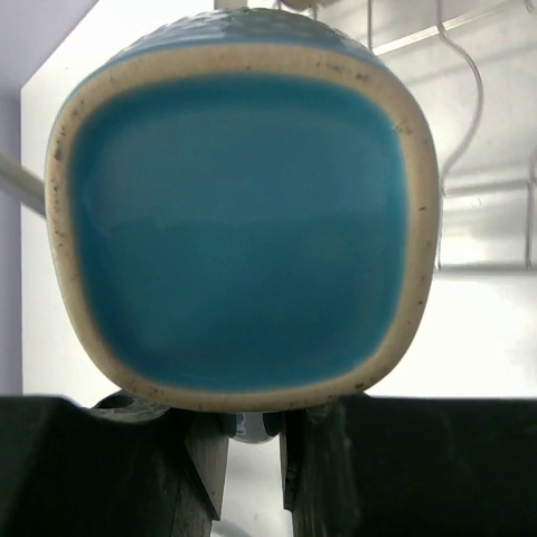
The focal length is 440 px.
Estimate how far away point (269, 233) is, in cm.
6.6
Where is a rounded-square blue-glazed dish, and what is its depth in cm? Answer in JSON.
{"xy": [244, 200], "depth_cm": 6.5}
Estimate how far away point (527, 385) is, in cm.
22.3
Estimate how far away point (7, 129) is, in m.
0.803
